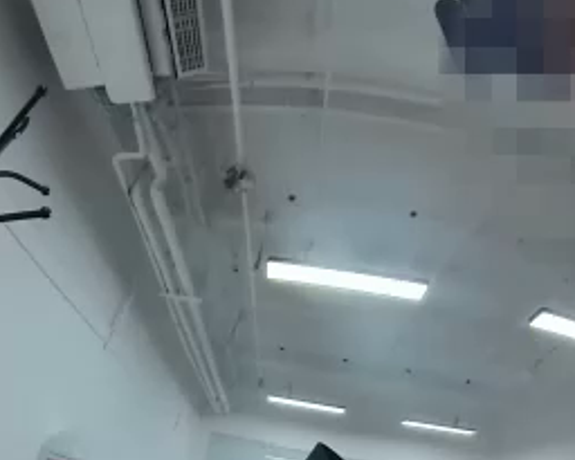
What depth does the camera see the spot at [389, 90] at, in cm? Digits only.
227.1
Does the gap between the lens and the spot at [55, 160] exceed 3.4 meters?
nope
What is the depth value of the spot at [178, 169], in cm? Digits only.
242.2
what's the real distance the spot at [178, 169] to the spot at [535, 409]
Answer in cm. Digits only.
640.2
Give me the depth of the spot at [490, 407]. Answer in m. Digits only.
4.986
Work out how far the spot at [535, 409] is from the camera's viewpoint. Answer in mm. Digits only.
4696
